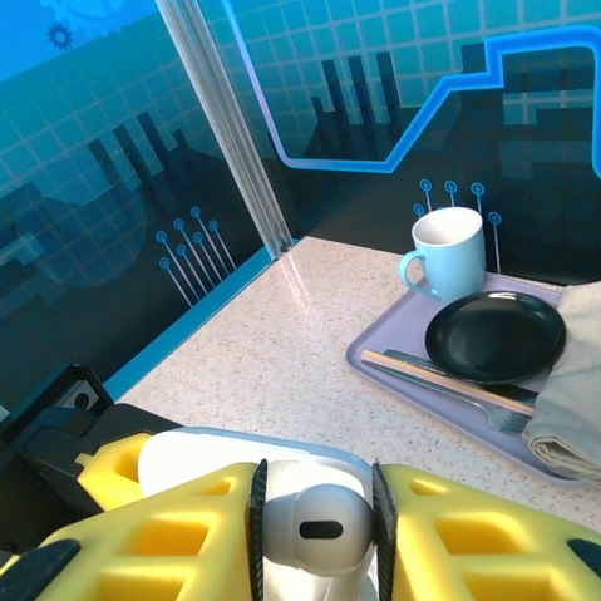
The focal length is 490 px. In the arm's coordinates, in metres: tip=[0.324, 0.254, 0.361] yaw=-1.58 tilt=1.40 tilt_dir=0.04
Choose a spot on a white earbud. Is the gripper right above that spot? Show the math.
White earbud: pixel (321, 533)
Where the gripper would land: (320, 488)
Error right in the picture ≈ 0.001 m
Error up in the picture ≈ -0.010 m
Picture right, in the arm's axes = (cos(yaw), sin(yaw)) = (cos(-1.58), sin(-1.58)) = (-0.009, -1.000)
Picture up, in the arm's axes = (-sin(yaw), cos(yaw)) = (1.000, -0.009)
Move = error right × picture right + error up × picture up = 0.001 × (-0.009, -1.000) + (-0.010) × (1.000, -0.009) = (-0.010, -0.001) m
Target = tip + move = (0.324, 0.254) + (-0.010, -0.001) = (0.314, 0.253) m
Length of the move = √((-0.010)² + (-0.001)²) = 0.010 m
Lined up (within 0.02 m)? 0.010 < 0.02, so yes
